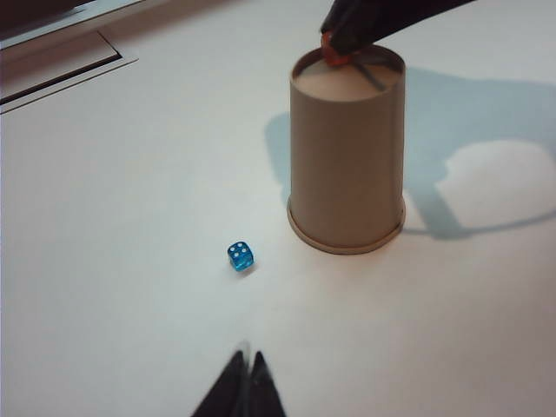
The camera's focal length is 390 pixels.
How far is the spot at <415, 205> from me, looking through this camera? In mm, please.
245
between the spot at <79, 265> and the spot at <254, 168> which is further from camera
spot at <254, 168>
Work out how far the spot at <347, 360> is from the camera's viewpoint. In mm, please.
186
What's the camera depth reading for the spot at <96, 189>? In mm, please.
284
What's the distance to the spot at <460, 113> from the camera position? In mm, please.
301
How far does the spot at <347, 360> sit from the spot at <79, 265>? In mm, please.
167
